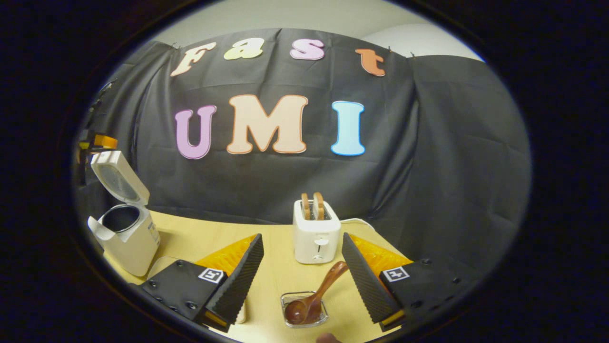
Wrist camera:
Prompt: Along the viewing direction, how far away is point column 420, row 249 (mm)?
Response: 616 mm.

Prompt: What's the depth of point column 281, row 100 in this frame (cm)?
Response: 65.1 cm.

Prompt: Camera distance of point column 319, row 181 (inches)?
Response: 30.5 in.

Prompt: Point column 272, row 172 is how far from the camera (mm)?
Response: 726 mm.

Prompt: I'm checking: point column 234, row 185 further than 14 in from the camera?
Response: Yes.

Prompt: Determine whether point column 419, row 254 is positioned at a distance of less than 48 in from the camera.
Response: Yes.

